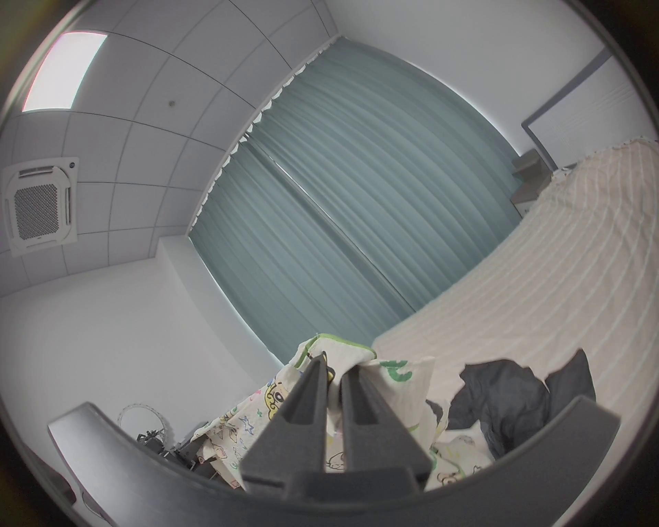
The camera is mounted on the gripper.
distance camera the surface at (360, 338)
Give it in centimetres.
Seen from the camera, the surface at (360, 338) lies at a depth of 166.0 centimetres.

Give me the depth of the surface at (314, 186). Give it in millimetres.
The camera sees the surface at (314, 186) at a depth of 1545 millimetres.

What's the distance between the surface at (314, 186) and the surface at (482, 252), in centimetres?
A straight line from the surface at (314, 186) to the surface at (482, 252) would be 156.8 centimetres long.

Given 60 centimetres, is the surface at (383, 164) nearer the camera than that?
No.

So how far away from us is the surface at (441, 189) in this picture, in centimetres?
The surface at (441, 189) lies at roughly 122.5 centimetres from the camera.

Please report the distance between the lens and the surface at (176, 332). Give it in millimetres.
The z-distance from the camera to the surface at (176, 332) is 1608 millimetres.

